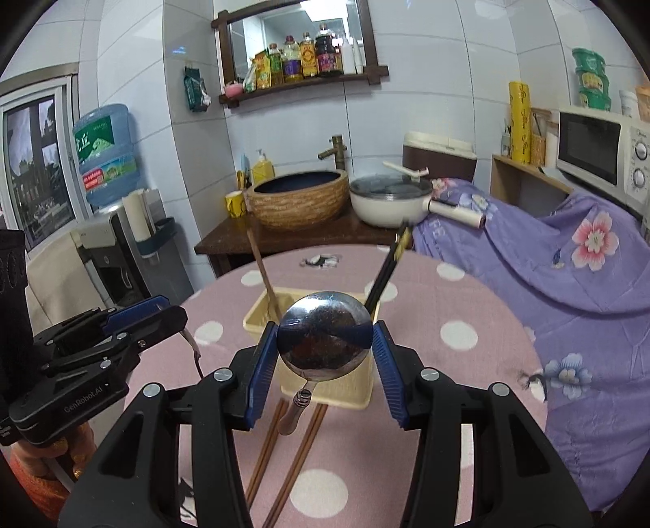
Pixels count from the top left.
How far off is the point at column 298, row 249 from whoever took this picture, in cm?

79.7 cm

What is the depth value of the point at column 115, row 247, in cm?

66.0 cm

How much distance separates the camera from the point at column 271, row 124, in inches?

40.4 in

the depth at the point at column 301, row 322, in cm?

11.5 cm

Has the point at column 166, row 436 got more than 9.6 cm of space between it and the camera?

no

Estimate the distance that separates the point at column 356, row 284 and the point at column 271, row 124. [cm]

89.6 cm

